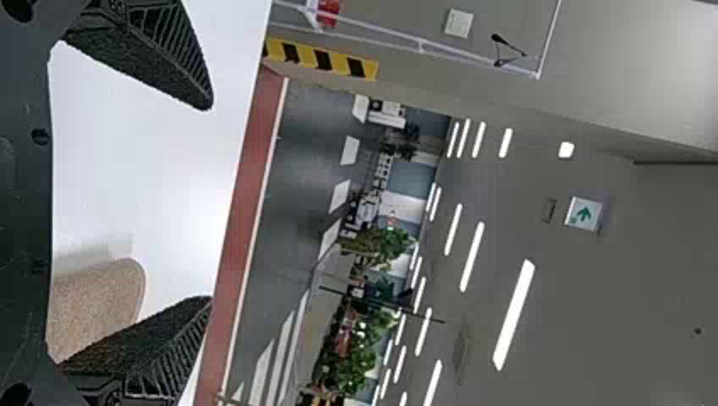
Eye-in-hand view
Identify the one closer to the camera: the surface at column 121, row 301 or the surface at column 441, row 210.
The surface at column 121, row 301.
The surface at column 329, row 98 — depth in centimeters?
The surface at column 329, row 98 sits about 458 cm away.
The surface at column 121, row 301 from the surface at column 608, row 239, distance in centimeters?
That's roughly 320 cm.
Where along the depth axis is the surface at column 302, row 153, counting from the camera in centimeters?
406 cm from the camera.
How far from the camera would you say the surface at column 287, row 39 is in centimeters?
Roughly 200 cm from the viewpoint.
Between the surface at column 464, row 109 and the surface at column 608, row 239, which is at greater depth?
the surface at column 608, row 239
